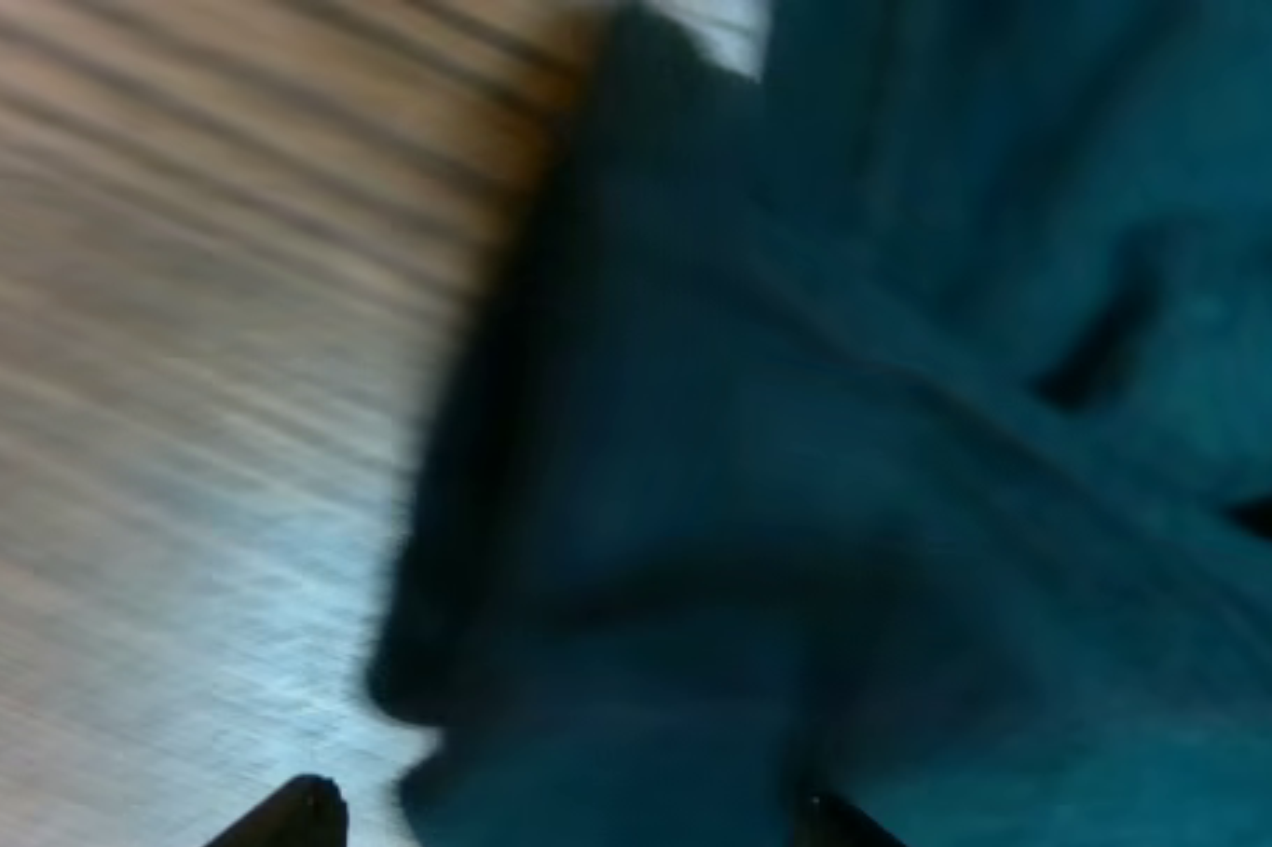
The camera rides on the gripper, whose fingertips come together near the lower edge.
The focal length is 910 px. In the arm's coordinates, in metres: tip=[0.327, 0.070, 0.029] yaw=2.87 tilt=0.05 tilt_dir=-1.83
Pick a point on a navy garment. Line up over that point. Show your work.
Navy garment: pixel (940, 487)
Spot straight below the gripper: (567, 638)
Error right in the image ≈ 0.050 m
Error up in the image ≈ 0.023 m
Image right, in the arm's axes = (cos(yaw), sin(yaw)) = (cos(2.87), sin(2.87)) = (-0.963, 0.268)
Image up, in the arm's axes = (-sin(yaw), cos(yaw)) = (-0.268, -0.963)
Move = error right × image right + error up × image up = 0.050 × (-0.963, 0.268) + 0.023 × (-0.268, -0.963) = (-0.054, -0.009) m
Goal = tip + move = (0.327, 0.070) + (-0.054, -0.009) = (0.273, 0.061) m
Distance to move = √((-0.054)² + (-0.009)²) = 0.055 m
Lined up before moving (within 0.02 m)? 0.055 ≥ 0.02, so no
